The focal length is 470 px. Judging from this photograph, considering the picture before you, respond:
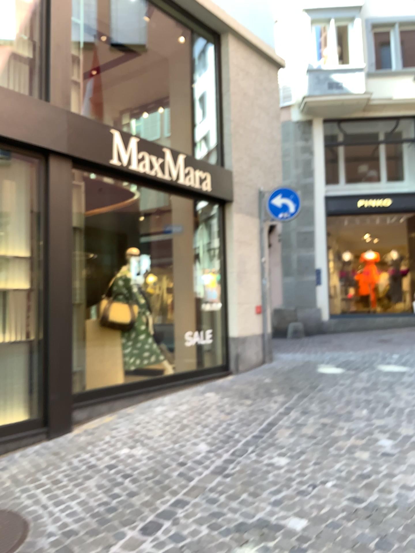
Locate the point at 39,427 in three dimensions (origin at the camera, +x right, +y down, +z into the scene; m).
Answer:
(-1.58, 1.43, 4.38)

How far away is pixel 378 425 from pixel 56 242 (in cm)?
335

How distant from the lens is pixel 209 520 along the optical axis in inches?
107

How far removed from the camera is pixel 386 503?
8.87 ft

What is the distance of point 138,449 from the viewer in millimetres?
3879

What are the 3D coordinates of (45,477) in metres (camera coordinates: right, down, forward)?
(-1.20, 1.50, 3.46)

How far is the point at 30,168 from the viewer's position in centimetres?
441

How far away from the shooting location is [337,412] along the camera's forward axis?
4.48 meters

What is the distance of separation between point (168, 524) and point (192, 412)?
6.82 ft

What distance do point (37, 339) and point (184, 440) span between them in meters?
1.64

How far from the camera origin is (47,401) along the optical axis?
440 cm

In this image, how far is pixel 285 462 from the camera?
3.44 metres

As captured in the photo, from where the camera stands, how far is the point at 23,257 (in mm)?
4289

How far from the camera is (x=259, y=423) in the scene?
437 centimetres

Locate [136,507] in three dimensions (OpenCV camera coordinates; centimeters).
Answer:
(-45, 147, 295)
